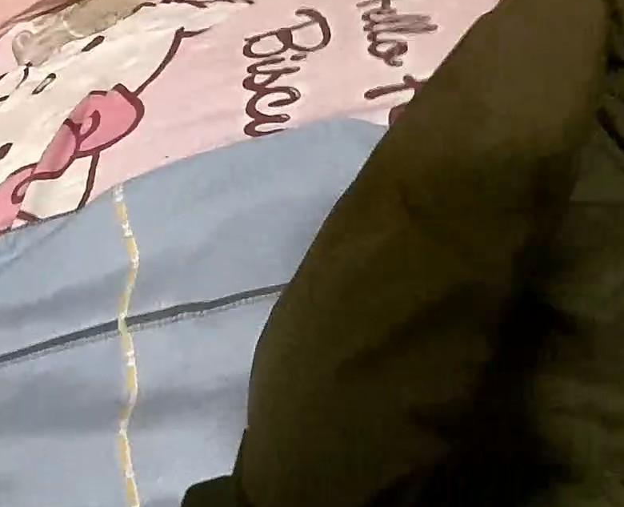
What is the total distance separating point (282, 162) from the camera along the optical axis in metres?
0.277

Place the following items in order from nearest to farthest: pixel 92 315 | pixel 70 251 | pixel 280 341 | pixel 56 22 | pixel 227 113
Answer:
pixel 280 341 < pixel 92 315 < pixel 70 251 < pixel 227 113 < pixel 56 22

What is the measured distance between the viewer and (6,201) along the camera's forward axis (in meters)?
0.338

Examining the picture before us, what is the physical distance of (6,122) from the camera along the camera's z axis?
0.407 meters

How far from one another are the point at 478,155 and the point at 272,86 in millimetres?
239

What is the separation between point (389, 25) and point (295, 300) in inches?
12.26

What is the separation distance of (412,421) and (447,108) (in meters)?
0.083

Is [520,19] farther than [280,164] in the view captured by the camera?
No

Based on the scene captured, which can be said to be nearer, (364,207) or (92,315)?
(364,207)

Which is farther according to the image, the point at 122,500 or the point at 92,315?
the point at 92,315

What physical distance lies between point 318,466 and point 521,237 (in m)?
0.075

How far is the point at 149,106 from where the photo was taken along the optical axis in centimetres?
34.7

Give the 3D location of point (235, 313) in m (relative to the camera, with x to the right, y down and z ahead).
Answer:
(-0.037, 0.028, 0.234)

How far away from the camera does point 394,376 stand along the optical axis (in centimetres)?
9.8

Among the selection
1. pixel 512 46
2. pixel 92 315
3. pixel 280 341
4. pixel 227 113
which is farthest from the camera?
pixel 227 113

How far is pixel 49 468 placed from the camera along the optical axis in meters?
0.212

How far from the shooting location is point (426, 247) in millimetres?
112

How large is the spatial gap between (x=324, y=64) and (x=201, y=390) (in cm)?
23.6

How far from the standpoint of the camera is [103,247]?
0.279 m

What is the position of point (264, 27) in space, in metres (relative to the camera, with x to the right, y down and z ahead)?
(-0.038, -0.188, 0.377)

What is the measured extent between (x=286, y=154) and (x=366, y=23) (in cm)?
15.8

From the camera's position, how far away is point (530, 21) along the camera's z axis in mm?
134

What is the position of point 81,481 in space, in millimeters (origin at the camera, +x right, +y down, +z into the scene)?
(-115, 109, 205)
